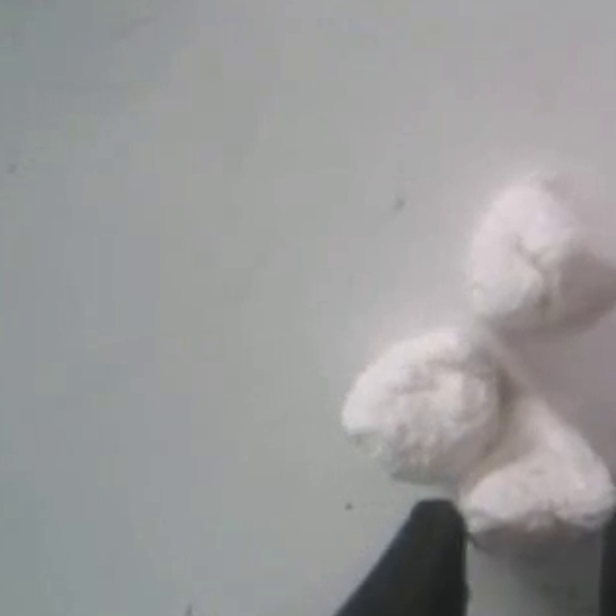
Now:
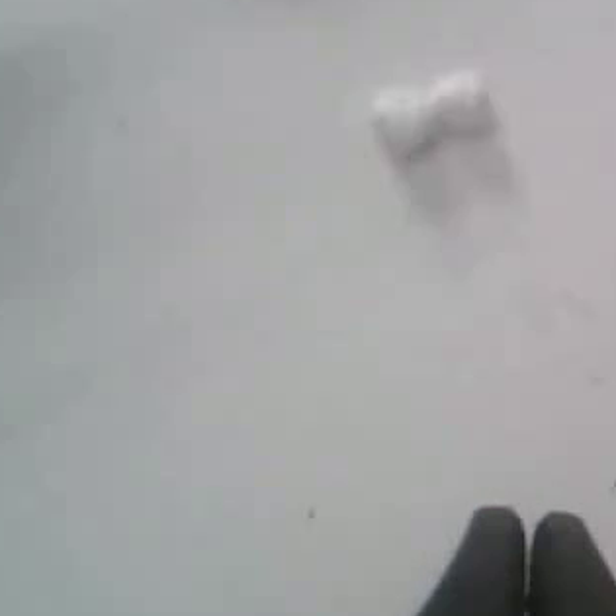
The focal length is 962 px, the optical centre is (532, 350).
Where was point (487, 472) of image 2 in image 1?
out of view
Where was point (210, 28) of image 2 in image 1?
out of view
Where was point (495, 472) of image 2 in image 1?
out of view
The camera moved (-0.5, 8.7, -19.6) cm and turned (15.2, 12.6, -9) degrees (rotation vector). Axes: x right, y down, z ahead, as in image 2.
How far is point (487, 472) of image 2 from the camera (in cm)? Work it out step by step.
In image 1: out of view, so can't triangulate
Depth by eye ≈ 30.6 cm
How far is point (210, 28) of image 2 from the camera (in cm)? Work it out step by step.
In image 1: out of view, so can't triangulate
Depth by eye ≈ 31.2 cm
